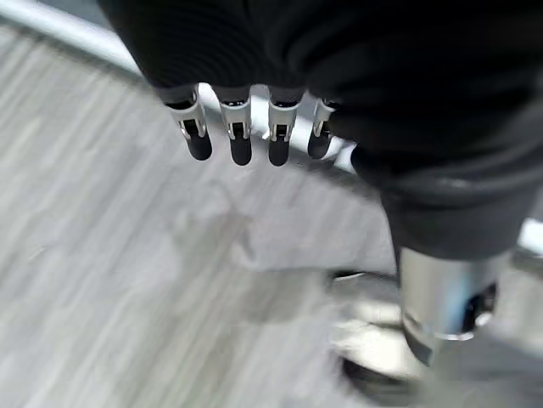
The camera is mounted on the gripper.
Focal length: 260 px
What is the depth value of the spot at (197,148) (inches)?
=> The spot at (197,148) sits about 6.8 in away.
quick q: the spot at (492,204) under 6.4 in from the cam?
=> Yes
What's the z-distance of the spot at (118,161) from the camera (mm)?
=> 689 mm from the camera.
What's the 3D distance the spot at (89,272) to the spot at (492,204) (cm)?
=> About 76.6 cm.
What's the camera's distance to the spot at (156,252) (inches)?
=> 25.0 in.
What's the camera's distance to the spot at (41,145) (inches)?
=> It's 28.0 in away.
